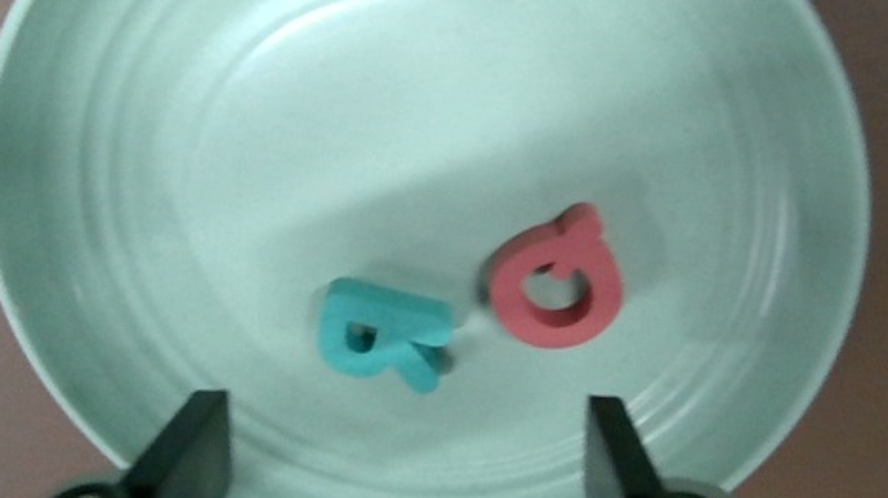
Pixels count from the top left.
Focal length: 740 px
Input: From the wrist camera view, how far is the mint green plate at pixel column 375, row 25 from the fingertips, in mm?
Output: 96 mm
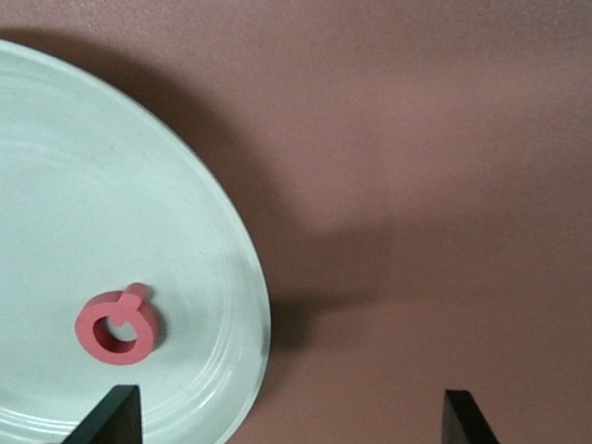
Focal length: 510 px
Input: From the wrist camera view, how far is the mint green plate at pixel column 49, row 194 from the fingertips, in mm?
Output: 125 mm
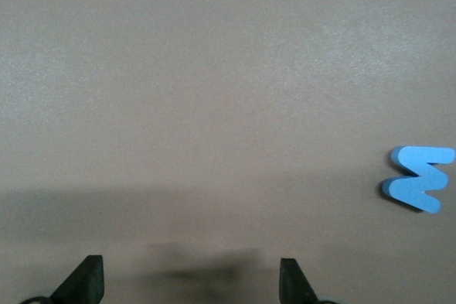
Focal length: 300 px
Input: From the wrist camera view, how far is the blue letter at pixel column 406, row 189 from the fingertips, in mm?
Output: 130 mm
